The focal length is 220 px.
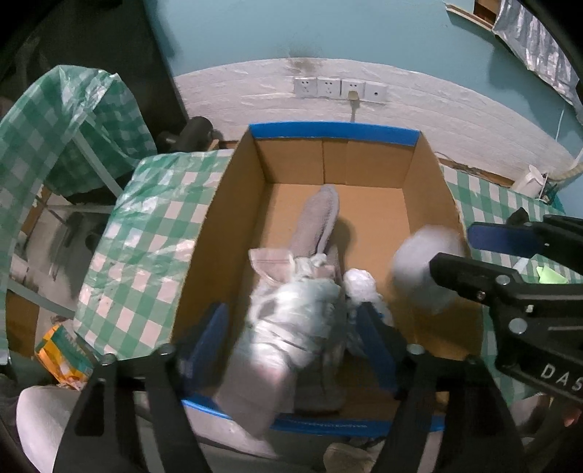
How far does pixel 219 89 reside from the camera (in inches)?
27.63

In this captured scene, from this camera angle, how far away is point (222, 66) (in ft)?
1.99

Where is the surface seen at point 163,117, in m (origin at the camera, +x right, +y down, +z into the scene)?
(-0.507, -0.512, 0.681)

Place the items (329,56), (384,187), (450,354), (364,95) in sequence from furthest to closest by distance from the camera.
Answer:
(364,95) > (329,56) > (384,187) > (450,354)

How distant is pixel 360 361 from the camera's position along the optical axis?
8.26 inches

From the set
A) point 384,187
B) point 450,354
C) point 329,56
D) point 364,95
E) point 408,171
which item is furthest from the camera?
point 364,95

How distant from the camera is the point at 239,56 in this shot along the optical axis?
573 mm

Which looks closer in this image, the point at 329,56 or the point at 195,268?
the point at 195,268

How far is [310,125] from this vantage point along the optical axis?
0.24 meters

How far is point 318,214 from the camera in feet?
0.62

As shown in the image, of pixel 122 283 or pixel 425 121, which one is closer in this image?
pixel 122 283

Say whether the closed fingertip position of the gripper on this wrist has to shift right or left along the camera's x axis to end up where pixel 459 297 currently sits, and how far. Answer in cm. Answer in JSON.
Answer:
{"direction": "right", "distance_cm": 14.3}

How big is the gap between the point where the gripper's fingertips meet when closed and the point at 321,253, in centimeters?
6.1

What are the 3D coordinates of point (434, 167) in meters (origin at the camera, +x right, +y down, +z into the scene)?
(0.156, -0.085, 0.195)

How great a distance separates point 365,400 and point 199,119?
3.304 ft

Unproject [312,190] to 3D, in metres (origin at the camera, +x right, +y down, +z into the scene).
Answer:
(0.033, -0.083, 0.330)

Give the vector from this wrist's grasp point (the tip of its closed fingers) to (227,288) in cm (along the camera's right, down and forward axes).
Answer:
(-6.7, 1.2, 10.2)

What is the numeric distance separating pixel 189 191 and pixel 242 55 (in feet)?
2.02

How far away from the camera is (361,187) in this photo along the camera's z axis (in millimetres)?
322

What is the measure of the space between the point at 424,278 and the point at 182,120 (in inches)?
41.17

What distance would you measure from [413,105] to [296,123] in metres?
0.70

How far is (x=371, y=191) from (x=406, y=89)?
62.1cm

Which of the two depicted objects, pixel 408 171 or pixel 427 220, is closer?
pixel 427 220

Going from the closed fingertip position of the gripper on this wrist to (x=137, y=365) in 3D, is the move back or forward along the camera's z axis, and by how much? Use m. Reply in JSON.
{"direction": "back", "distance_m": 0.069}

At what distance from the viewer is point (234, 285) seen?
0.25 meters

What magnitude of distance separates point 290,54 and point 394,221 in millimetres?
687

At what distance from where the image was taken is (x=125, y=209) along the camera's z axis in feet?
1.13
